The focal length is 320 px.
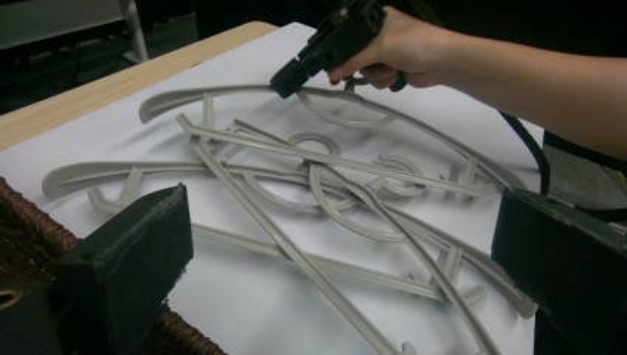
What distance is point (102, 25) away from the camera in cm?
197.4

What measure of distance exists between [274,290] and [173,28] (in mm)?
2527

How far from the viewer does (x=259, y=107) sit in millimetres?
440

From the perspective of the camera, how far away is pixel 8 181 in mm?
302

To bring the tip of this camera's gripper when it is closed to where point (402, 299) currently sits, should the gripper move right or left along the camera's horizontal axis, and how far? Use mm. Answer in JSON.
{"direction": "right", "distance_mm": 64}

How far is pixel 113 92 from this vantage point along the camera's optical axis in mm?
459

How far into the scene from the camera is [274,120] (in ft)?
1.385

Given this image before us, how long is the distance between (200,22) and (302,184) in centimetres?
158.8

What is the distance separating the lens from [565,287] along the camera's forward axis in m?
0.069

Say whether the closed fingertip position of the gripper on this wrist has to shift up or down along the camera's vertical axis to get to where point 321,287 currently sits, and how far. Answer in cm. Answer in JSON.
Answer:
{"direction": "down", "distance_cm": 7.8}

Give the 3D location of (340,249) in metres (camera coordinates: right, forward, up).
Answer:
(0.025, 0.291, -0.065)

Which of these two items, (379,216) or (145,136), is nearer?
(379,216)

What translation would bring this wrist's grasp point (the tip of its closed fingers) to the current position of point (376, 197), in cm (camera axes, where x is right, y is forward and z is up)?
(5.5, 21.7, -1.3)

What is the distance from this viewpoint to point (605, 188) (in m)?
1.461

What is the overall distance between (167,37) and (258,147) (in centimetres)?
225.3

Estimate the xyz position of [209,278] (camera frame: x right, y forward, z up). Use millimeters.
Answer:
(-83, 255, -81)

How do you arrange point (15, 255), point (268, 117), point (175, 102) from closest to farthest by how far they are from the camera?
point (15, 255), point (175, 102), point (268, 117)

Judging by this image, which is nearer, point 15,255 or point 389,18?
point 15,255

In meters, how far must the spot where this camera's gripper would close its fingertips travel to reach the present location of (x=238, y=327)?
0.168

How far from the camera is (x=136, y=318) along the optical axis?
0.063 meters

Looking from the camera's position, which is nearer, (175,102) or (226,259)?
(226,259)

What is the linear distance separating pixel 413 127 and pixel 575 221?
40.0 cm

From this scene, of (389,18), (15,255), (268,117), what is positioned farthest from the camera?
(268,117)

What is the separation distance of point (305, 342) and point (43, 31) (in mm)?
2267

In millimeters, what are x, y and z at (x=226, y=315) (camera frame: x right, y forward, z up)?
(-64, 236, -102)

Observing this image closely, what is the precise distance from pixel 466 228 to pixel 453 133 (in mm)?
172

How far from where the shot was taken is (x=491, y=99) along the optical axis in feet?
1.118
